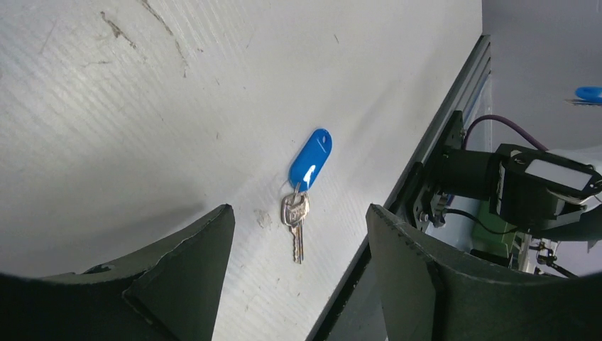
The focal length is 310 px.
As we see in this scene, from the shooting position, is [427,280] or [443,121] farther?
[443,121]

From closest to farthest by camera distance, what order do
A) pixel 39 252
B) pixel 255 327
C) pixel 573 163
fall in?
pixel 39 252 < pixel 255 327 < pixel 573 163

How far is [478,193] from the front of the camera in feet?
1.249

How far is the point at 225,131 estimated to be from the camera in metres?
0.166

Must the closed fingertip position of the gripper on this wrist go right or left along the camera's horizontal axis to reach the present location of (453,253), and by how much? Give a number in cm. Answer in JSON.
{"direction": "right", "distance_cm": 4.4}

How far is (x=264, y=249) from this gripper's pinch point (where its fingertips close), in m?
0.064

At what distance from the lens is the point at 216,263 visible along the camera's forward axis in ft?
0.388

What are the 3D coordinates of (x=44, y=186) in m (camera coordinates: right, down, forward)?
(-0.095, 0.005, 0.112)

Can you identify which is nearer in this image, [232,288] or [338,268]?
[232,288]

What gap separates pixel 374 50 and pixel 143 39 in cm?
19.2

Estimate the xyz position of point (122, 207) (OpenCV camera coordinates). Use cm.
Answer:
(-7.9, 1.5, 13.3)

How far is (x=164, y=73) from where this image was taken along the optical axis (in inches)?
5.41

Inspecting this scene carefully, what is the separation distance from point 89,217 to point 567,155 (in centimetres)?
42.8

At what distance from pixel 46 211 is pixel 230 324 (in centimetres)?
11.9

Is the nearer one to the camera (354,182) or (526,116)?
(354,182)

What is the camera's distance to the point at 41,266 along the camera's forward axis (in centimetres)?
11.4

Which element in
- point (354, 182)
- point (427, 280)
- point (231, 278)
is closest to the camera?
point (427, 280)

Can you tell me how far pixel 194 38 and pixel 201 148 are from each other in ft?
0.173

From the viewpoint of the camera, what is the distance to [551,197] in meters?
0.314

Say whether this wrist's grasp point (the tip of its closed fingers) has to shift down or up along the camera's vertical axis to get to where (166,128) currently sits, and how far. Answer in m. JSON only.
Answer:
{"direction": "up", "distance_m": 0.039}

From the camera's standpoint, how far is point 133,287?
0.062 meters

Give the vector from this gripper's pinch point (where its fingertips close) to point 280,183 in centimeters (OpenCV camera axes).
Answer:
(-1.4, -1.2, 5.2)

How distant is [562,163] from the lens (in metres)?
0.322

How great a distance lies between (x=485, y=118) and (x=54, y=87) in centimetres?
51.6

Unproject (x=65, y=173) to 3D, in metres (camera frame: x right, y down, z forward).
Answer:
(-0.091, 0.000, 0.116)

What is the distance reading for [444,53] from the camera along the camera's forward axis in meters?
0.381

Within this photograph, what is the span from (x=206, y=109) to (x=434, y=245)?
12.2 centimetres
